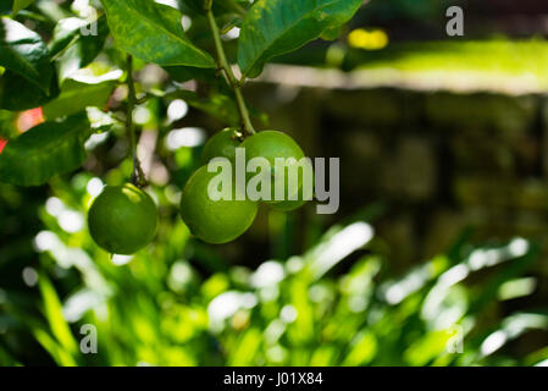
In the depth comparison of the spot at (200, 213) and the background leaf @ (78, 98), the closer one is the spot at (200, 213).
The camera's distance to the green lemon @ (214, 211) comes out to 69 centimeters.
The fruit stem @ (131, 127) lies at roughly 74 centimeters from the camera.
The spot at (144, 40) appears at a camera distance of 68 centimeters.
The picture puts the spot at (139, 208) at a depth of 73 centimeters.
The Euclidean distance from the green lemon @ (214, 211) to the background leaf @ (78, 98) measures 18 centimeters.
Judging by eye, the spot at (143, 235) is 74 centimeters from the camera.
